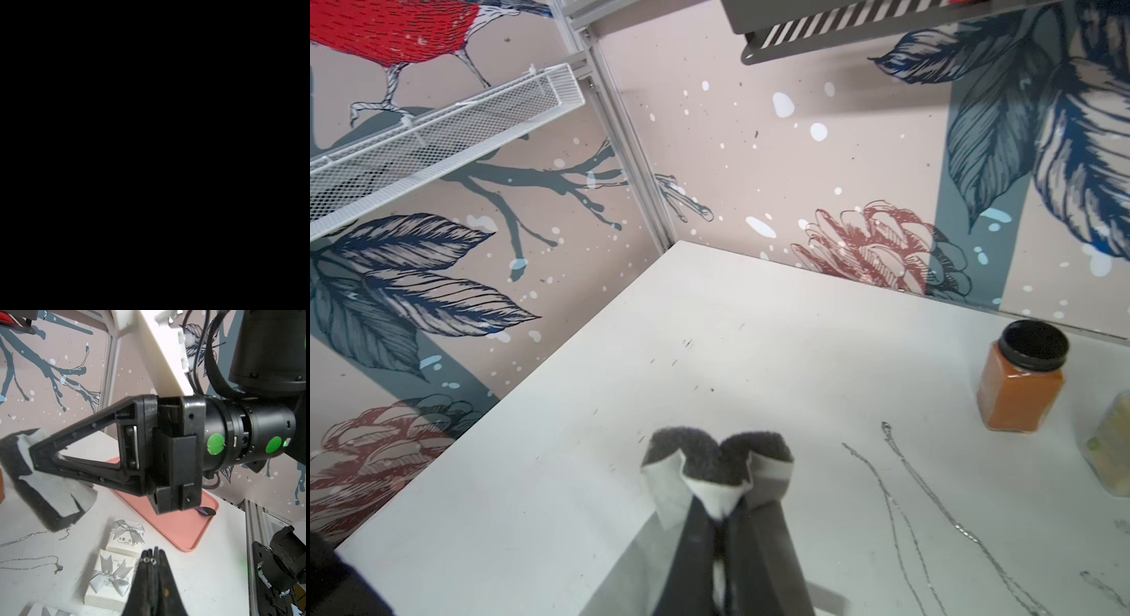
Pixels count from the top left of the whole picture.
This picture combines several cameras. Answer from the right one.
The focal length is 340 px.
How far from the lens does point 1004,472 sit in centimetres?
31.8

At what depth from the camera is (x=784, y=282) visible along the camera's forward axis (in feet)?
1.927

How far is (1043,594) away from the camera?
26.0cm

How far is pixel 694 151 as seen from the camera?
24.63 inches

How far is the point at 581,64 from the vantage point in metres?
0.587

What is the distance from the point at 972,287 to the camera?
0.465 m

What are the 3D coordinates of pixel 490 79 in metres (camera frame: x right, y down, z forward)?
(-0.348, -0.322, 0.516)

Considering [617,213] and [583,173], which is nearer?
[583,173]

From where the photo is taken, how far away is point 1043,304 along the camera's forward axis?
422 mm

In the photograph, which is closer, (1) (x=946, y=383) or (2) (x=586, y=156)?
(1) (x=946, y=383)

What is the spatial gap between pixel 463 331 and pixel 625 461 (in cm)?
36.6

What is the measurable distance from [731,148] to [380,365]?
0.615 metres

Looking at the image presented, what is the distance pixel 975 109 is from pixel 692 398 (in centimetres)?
44.6

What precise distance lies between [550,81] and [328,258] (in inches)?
14.62

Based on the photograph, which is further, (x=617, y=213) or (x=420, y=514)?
(x=617, y=213)

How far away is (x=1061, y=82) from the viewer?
310mm

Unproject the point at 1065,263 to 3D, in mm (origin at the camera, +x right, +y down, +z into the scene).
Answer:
(388, -46, 388)
